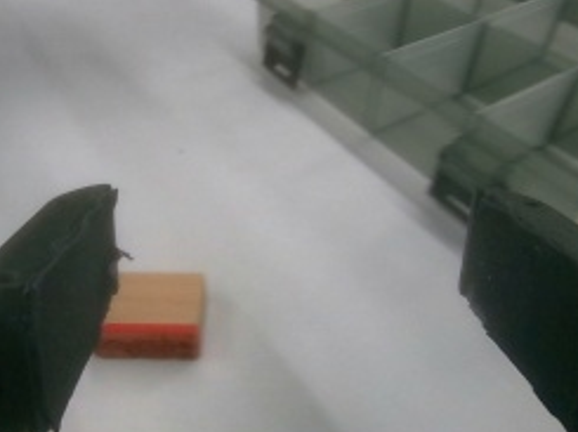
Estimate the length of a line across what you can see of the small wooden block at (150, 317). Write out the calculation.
Real size ~ 2.6 cm
Opposite edges: (150, 275), (150, 357)
Apparent size = 357 - 275 = 82 px
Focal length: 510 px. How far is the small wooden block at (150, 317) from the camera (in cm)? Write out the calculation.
Distance = focal length * real size / apparent size = 510 * 2.6 / 82 = 16.2 cm
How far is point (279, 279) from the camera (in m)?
0.187
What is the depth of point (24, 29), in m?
0.324
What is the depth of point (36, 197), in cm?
21.7
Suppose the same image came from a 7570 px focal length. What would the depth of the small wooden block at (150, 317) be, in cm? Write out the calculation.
Distance = focal length * real size / apparent size = 7570 * 2.6 / 82 = 240.0 cm
